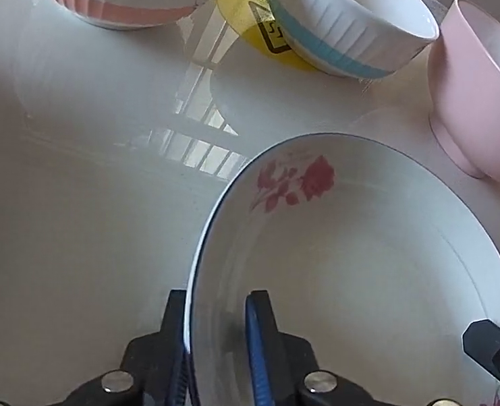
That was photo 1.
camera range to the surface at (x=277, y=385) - 3 inches.
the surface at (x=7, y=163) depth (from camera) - 5 inches.
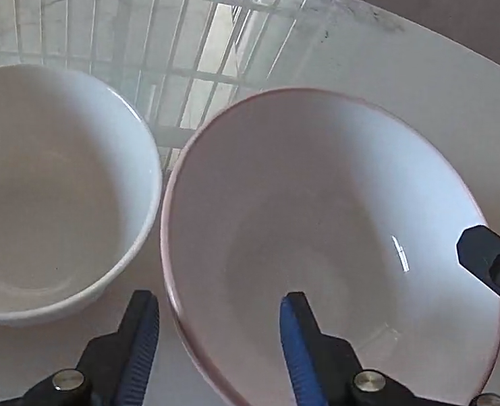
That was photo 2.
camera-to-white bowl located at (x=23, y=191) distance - 7 inches.
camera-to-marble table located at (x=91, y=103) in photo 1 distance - 6 inches.
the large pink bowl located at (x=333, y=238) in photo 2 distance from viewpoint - 7 inches.
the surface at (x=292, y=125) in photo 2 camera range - 7 inches.
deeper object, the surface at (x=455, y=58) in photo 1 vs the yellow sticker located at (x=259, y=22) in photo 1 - The yellow sticker located at (x=259, y=22) in photo 1.
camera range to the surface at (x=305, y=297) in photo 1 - 6 inches.
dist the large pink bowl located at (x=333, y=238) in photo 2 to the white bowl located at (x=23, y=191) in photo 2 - 6 inches.
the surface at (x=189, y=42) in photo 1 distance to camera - 8 inches.
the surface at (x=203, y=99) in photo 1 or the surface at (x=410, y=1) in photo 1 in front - The surface at (x=203, y=99) in photo 1.
